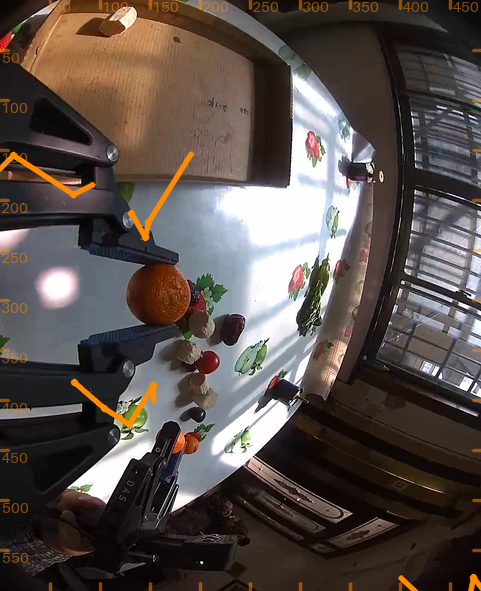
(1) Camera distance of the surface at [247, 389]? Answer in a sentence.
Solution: The depth is 42.5 centimeters.
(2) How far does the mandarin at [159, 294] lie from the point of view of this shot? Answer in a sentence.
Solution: The depth is 11.1 centimeters.
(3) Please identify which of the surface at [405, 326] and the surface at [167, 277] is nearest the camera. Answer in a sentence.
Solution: That would be the surface at [167, 277].
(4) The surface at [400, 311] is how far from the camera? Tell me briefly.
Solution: Roughly 112.1 centimeters.
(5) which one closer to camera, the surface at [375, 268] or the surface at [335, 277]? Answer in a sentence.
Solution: The surface at [335, 277] sits closer.
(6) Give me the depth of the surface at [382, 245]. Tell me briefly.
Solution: Approximately 103.4 centimeters.
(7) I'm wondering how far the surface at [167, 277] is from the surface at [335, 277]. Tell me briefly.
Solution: 59.6 centimeters or so.
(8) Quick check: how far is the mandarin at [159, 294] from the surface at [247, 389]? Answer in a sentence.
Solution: That's roughly 37.2 centimeters.
